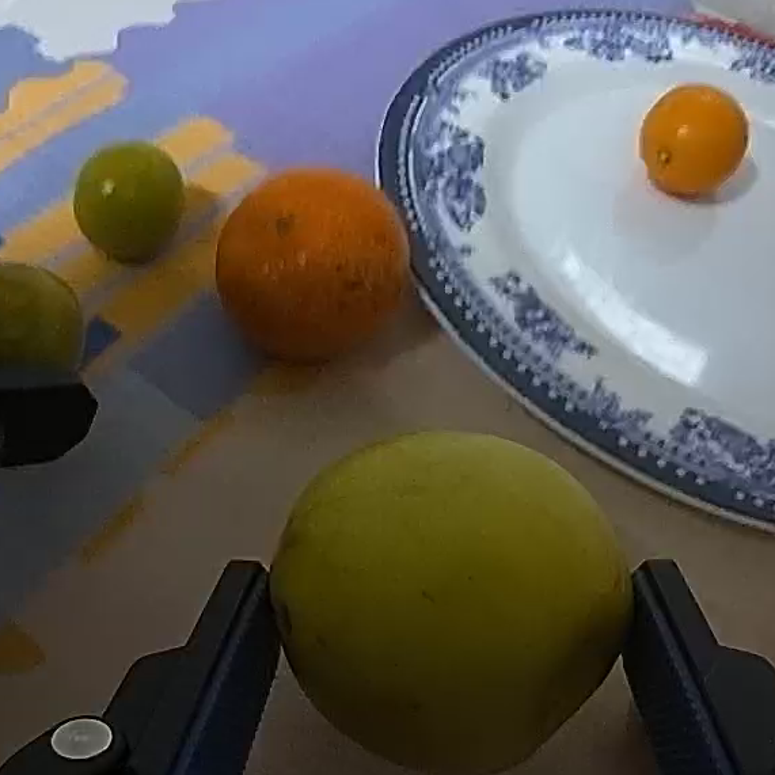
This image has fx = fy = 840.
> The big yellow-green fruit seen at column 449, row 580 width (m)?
About 0.045 m across.
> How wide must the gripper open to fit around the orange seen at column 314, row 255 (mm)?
Maybe 40 mm.
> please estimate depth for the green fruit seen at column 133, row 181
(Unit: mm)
It's about 187 mm away.
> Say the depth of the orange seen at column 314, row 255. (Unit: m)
Approximately 0.164 m.
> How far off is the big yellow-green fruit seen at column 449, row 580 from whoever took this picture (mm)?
Somewhere near 95 mm.
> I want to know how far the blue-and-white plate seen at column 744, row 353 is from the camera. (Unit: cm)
20.0 cm.
